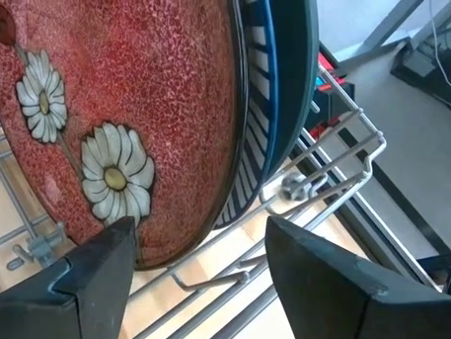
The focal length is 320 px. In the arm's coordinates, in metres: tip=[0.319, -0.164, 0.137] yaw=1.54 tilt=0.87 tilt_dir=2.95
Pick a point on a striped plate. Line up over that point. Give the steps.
Striped plate: at (254, 147)
Going straight down, the gripper lands at: (186, 259)
Error right in the image ~ 0.011 m
Error up in the image ~ 0.025 m
Image right, in the arm's axes = (cos(yaw), sin(yaw)) = (cos(1.54), sin(1.54)) = (0.031, 1.000)
Image up, in the arm's axes = (-sin(yaw), cos(yaw)) = (-1.000, 0.031)
Move = error right * image right + error up * image up = 0.011 * (0.031, 1.000) + 0.025 * (-1.000, 0.031) = (-0.025, 0.012) m
Target = tip + move = (0.319, -0.164) + (-0.025, 0.012) = (0.294, -0.152) m
Length of the move = sqrt((-0.025)**2 + 0.012**2) = 0.028 m
Already lined up (within 0.02 m)? 0.028 >= 0.02, so no
